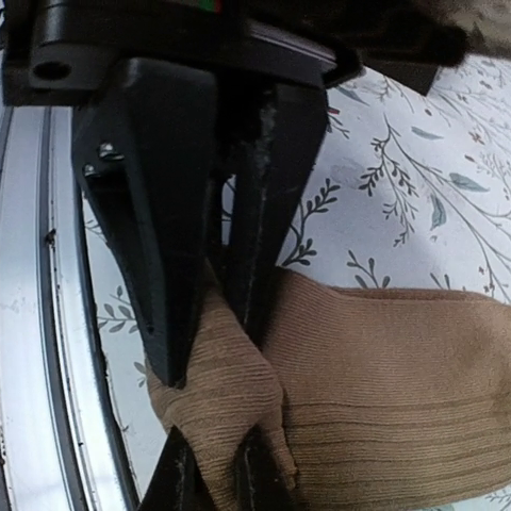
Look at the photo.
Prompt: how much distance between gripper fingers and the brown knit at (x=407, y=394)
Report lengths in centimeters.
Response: ~6.8 centimetres

